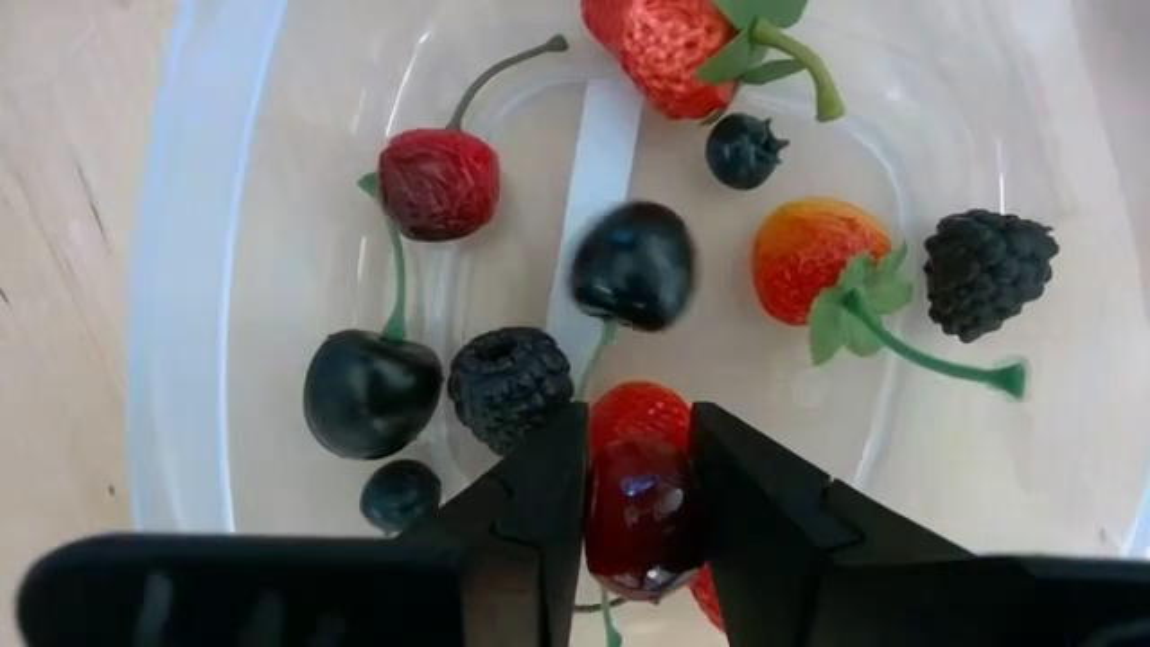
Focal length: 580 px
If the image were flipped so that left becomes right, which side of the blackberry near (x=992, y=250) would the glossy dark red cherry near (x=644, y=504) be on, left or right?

Right.

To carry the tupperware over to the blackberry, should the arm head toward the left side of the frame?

No.

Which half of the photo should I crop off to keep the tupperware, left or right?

Right.

